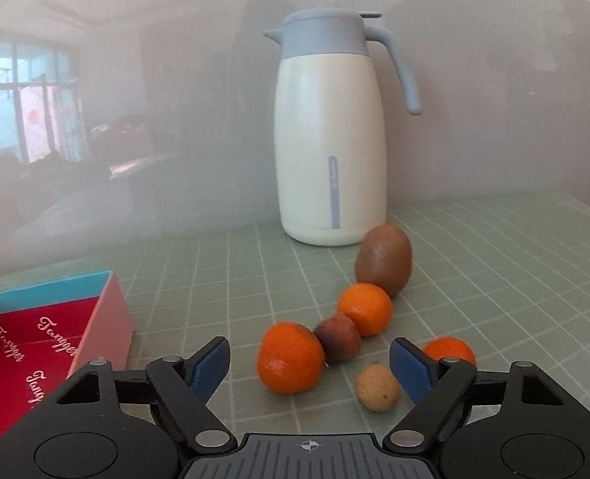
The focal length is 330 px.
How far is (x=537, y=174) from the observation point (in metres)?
0.510

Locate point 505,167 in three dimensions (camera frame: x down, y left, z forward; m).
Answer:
(-0.135, -0.372, 0.494)

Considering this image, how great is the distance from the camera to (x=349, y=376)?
194 mm

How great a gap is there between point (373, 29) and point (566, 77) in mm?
496

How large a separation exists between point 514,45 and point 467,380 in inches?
24.18

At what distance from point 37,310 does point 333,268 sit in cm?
28.9

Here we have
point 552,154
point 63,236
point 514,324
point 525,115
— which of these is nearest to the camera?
point 514,324

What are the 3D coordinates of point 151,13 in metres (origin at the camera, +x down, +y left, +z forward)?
(-0.308, 0.196, 0.341)

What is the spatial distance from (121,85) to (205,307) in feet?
1.074

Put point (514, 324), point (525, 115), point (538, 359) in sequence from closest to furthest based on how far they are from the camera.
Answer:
point (538, 359) < point (514, 324) < point (525, 115)

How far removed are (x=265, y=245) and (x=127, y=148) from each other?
0.239 metres

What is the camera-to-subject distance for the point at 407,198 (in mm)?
491

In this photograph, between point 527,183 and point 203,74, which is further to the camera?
point 527,183

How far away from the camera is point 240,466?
1.96 inches

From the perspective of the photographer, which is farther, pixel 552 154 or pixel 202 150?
pixel 552 154

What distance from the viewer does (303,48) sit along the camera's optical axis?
0.987 feet

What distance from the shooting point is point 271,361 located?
0.171 meters

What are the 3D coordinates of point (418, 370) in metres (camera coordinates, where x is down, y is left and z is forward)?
(0.044, -0.042, 0.101)

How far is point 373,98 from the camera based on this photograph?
0.326m

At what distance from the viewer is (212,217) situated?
45.9cm

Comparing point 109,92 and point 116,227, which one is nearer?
point 109,92

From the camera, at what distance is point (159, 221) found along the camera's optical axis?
44.7 cm

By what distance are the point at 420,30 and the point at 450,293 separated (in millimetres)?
388
